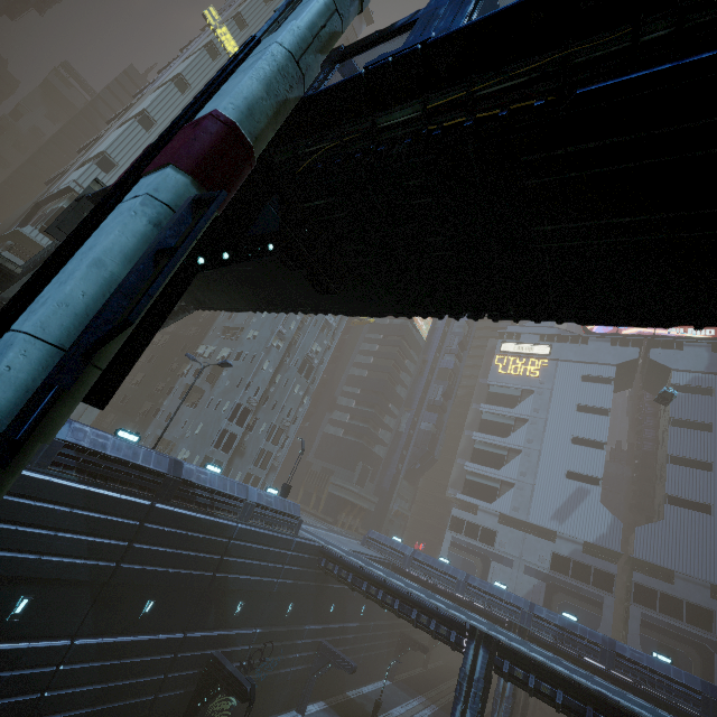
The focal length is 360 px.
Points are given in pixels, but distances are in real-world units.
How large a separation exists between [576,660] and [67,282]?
42037 mm

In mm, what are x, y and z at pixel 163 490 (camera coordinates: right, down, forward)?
(-10131, 6822, 18578)

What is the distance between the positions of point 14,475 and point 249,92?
18.1 ft

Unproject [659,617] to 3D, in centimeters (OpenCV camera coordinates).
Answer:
(3844, 3314, 4581)

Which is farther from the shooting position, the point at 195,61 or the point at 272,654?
the point at 195,61

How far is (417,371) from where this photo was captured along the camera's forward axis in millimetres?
73188

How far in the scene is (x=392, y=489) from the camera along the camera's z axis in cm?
6384

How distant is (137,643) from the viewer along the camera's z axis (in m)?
17.8

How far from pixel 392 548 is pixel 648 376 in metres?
58.3

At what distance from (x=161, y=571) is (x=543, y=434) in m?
62.0

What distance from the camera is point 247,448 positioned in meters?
41.5

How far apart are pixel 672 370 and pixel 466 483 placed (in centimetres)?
3880

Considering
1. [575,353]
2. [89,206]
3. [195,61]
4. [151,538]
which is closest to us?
[89,206]

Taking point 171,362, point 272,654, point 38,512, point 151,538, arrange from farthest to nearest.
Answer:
point 171,362 > point 272,654 > point 151,538 > point 38,512

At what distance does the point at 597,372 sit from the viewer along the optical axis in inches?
2534

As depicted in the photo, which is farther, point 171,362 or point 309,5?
point 171,362

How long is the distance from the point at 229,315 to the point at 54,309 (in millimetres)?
46939

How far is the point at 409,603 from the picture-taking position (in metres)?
24.4

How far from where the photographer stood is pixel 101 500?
1595 centimetres

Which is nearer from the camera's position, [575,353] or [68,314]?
[68,314]

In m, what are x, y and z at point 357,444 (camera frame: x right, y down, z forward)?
(-0.09, 14.36, 60.06)

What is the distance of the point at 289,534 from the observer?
26578 millimetres

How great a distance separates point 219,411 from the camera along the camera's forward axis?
37812 millimetres
